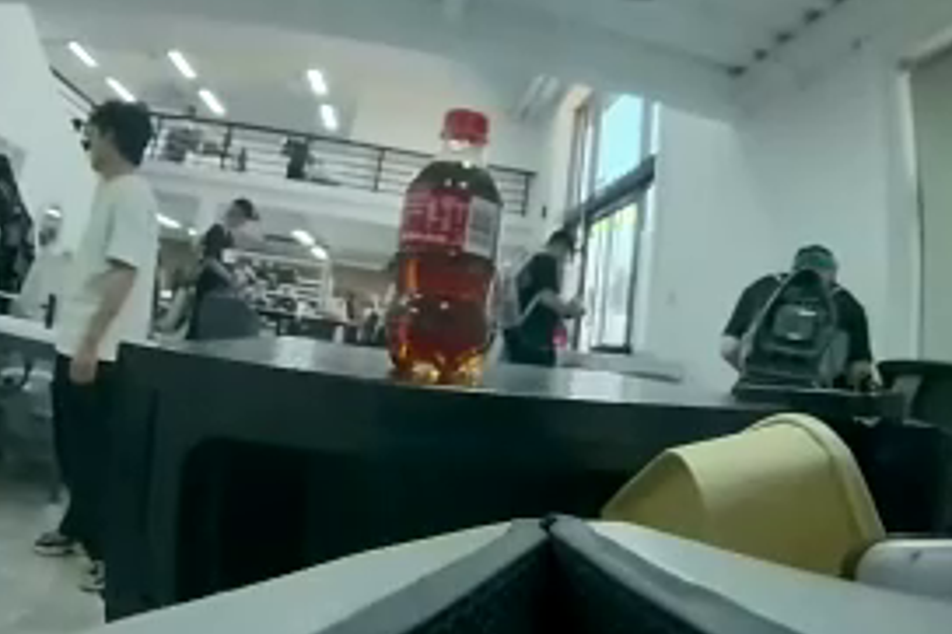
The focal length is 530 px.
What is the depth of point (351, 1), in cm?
261.9
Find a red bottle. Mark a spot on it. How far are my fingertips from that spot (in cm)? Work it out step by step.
Where the fingertips would meet: at (559, 501), depth ≈ 11.0 cm
Red bottle: at (453, 204), depth ≈ 29.0 cm
Ahead = object depth - fingertip depth = 29.0 - 11.0 = 18.0 cm
Right of the fingertips ≈ -4.7 cm
Down from the fingertips ≈ -8.3 cm
Distance = √(ahead² + right² + down²) = √(18.0² + (-4.7)² + (-8.3)²) = 20.4 cm
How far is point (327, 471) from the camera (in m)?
0.208
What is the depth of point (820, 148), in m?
2.518
